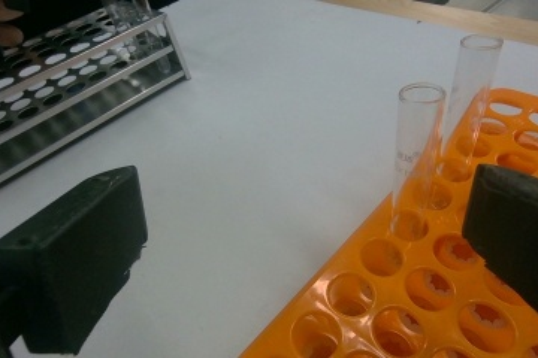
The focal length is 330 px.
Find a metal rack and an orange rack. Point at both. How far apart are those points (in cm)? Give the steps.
Metal rack: pixel (66, 79), depth ~ 30.7 cm
Orange rack: pixel (405, 297), depth ~ 13.1 cm
Offset in the image plane ~ 29.2 cm
Depth offset = 30.7 - 13.1 = 17.6 cm
Distance = sqrt(offset in the image plane**2 + depth offset**2) = sqrt(29.2**2 + 17.6**2) = 34.1 cm
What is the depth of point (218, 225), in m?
0.230
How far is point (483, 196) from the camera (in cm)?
7.8
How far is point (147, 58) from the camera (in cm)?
32.9
